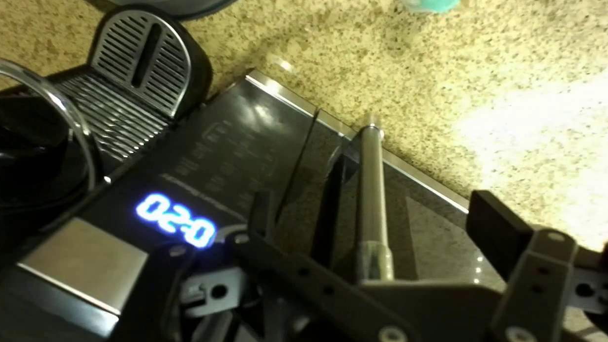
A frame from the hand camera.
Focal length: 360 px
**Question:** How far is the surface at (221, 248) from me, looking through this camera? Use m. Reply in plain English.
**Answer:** The camera is separated from the surface at (221, 248) by 0.114 metres.

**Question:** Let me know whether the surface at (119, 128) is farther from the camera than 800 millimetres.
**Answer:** No.

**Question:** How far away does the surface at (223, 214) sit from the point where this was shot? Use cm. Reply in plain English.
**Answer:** The distance from the camera to the surface at (223, 214) is 18.2 centimetres.

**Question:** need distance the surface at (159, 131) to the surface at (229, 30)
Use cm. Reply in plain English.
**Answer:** Going straight from the surface at (159, 131) to the surface at (229, 30) covers 12.1 centimetres.

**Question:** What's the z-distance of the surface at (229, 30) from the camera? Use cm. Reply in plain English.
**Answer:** Looking through the camera, the surface at (229, 30) is about 35.7 centimetres away.

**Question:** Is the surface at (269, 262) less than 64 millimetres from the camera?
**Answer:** No.

